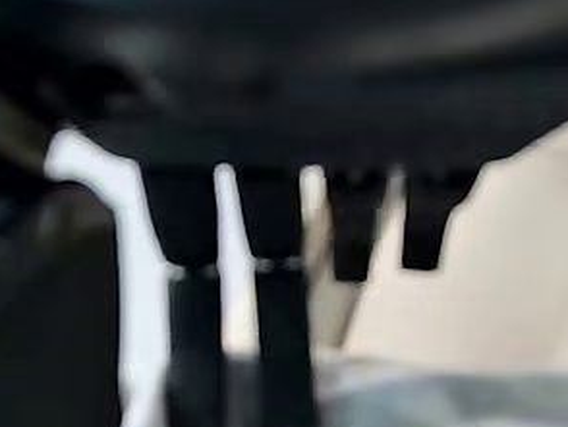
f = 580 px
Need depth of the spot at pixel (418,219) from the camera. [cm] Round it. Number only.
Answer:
11
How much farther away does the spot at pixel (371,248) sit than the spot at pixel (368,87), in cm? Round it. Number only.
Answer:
6
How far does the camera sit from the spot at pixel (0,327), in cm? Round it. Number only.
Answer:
6
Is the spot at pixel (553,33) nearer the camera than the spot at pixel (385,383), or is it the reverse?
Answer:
spot at pixel (553,33)
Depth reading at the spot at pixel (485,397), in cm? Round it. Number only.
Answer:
12
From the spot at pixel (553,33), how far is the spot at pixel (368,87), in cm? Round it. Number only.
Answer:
2
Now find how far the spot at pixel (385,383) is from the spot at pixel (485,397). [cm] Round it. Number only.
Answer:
2
